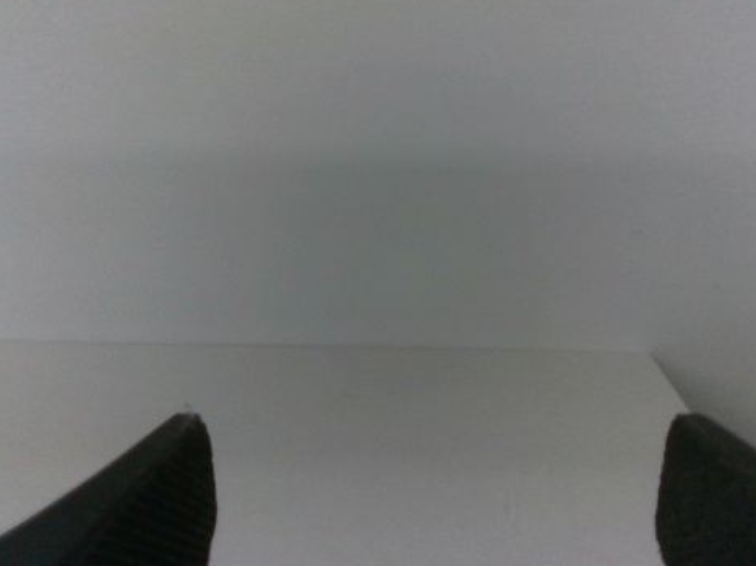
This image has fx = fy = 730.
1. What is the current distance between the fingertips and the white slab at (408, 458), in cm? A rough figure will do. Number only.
40
